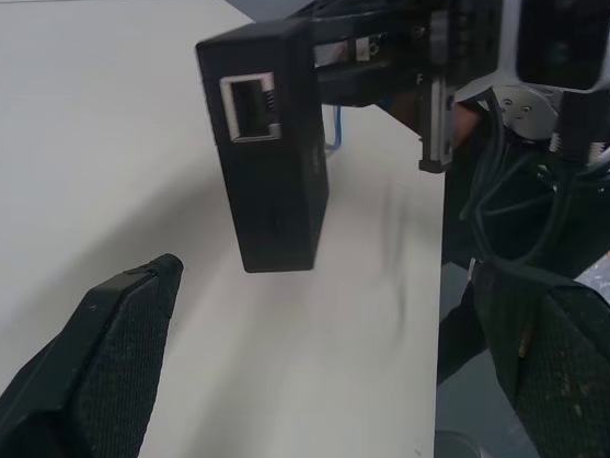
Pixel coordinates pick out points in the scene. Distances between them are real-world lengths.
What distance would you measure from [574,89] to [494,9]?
0.040 meters

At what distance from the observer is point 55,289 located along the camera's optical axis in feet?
0.567

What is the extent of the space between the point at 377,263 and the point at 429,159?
0.449 feet

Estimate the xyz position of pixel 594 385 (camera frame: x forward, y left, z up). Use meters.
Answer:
(0.063, -0.042, -0.023)

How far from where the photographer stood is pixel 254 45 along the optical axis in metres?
0.101

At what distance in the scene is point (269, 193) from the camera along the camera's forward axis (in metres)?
0.119

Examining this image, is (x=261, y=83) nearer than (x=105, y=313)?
No

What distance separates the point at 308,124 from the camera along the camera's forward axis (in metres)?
0.124

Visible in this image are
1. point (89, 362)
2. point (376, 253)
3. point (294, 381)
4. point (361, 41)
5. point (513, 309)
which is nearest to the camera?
point (89, 362)

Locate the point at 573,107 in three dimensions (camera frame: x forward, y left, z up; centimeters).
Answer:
(16.6, -10.2, 4.6)

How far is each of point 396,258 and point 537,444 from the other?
25.6 cm

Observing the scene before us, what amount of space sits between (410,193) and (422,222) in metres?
0.044

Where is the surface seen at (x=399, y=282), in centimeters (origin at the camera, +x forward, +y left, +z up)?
(30.9, -6.7, -3.8)

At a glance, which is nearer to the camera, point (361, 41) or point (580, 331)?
point (580, 331)

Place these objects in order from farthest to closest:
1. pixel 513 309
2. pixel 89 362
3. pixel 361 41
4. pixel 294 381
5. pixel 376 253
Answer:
pixel 376 253
pixel 294 381
pixel 361 41
pixel 513 309
pixel 89 362

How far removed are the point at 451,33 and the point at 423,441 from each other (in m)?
0.189

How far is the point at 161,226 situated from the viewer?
22.9 cm

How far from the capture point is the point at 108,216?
0.216m

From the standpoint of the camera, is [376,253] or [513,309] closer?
[513,309]

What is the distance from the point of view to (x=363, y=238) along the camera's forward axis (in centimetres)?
32.4

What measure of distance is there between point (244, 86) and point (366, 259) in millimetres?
218

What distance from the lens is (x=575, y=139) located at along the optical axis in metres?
0.170

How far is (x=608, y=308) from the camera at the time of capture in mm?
71
